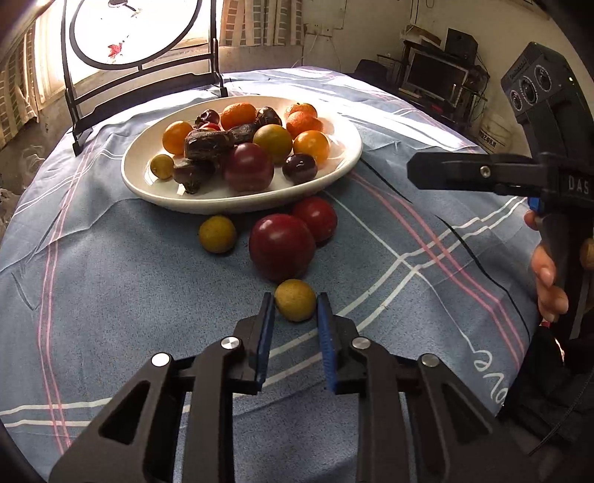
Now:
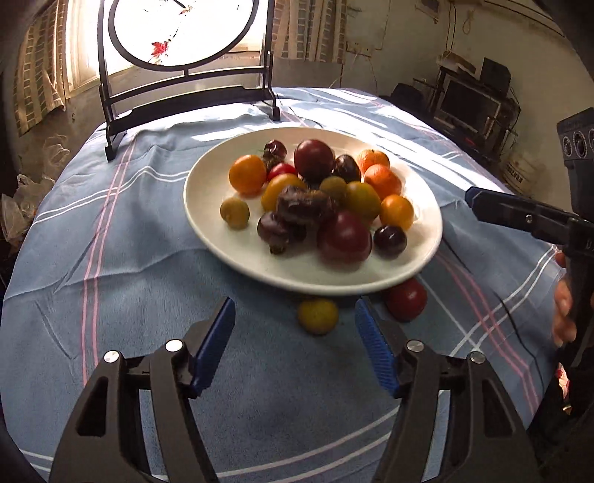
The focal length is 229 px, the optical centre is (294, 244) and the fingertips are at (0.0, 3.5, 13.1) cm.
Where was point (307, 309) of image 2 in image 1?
[203, 226]
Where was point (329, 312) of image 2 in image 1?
[220, 225]
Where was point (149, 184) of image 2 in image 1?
[103, 162]
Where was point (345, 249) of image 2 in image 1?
[242, 172]
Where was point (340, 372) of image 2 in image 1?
[238, 291]
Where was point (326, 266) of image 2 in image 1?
[234, 193]
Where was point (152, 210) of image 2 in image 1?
[101, 178]
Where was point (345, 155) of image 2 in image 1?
[265, 107]
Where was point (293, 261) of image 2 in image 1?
[207, 194]
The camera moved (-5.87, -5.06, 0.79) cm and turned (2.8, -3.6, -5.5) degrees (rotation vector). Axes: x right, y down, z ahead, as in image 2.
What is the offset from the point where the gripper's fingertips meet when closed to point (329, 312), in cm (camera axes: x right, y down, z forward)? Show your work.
In image 1: (220, 225)
Lens distortion: small
Corrected for the turn = (220, 225) rotated by (-2.8, 3.6, 5.5) degrees = (237, 230)
Shift in x = 237 - 329 = -92 px
Pixels from centre = 237 - 294 = -57 px
Depth = (focal length * move right - pixels from centre * move ahead) / shift = (229 * (-5.87) - (-57) * 0.79) / (-92) = (-1344.23 - (-45.03)) / (-92) = -1299.2 / (-92) = 14.1 cm
Right of the camera ~ 2.2 cm
Down from the camera ~ 4.4 cm
From the fingertips = (right, down, depth) - fingertips = (2.2, 4.4, 14.1) - (0.0, 3.5, 13.1) = (2.2, 0.9, 1.0) cm
Between the fingers? maybe
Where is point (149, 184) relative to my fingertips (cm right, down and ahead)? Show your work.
In image 1: (103, 162)
Lens distortion: too large to triangulate
Depth by eye ~ 22.1 cm
Right of the camera ~ -16.9 cm
Down from the camera ~ -6.9 cm
From the fingertips = (right, down, depth) - fingertips = (-16.9, -6.9, 22.1) - (0.0, 3.5, 13.1) = (-16.9, -10.4, 9.0) cm
Between the fingers? no
